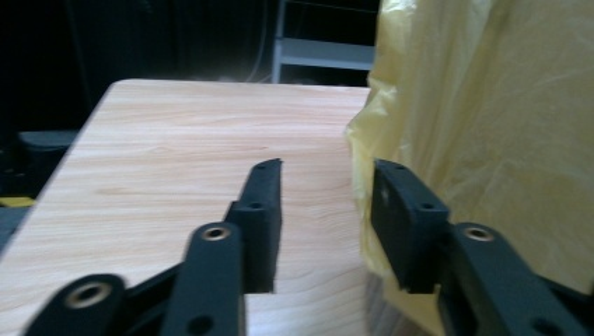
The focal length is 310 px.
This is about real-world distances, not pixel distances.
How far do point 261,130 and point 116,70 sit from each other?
109.4 centimetres

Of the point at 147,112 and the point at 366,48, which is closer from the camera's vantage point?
the point at 147,112

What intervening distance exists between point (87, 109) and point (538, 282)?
4.529 feet

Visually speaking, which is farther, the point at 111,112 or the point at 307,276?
the point at 111,112

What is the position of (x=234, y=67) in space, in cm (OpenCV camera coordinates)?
(-40.2, -64.4, 193.0)

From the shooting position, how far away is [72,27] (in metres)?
0.965

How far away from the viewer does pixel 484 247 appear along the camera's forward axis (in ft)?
0.208

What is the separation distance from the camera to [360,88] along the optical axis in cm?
49.4

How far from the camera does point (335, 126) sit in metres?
0.375

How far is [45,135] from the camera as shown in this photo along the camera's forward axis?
3.665ft

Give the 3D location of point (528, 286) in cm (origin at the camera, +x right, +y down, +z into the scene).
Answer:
(4.0, 2.0, 5.3)

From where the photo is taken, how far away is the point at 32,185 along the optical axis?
3.462ft

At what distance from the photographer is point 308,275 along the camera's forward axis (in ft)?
0.660

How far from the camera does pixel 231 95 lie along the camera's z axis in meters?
0.406

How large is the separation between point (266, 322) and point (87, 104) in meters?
1.260

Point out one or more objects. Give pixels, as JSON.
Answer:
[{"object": "yellow bag", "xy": [491, 105]}]

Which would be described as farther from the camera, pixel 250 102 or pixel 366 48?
pixel 366 48

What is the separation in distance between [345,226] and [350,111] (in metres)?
0.220
